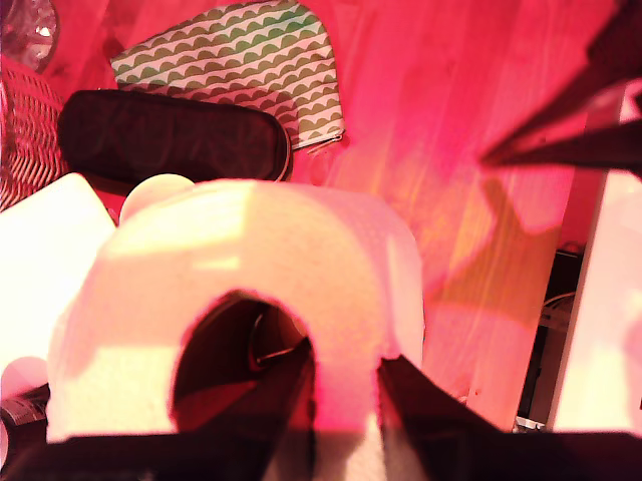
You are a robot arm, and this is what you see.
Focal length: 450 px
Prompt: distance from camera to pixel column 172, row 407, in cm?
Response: Approximately 10.9 cm.

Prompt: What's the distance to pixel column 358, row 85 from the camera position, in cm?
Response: It's roughly 47.3 cm from the lens.

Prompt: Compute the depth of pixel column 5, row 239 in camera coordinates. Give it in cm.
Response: That's 40.0 cm.

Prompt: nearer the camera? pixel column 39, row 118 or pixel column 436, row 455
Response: Pixel column 436, row 455 is closer to the camera.

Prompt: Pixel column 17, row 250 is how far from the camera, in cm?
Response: Depth: 40.2 cm.

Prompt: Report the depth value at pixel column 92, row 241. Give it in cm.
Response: 40.3 cm.

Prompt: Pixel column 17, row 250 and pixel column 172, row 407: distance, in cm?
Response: 37.9 cm

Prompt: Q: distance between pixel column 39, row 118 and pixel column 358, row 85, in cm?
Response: 31.6 cm

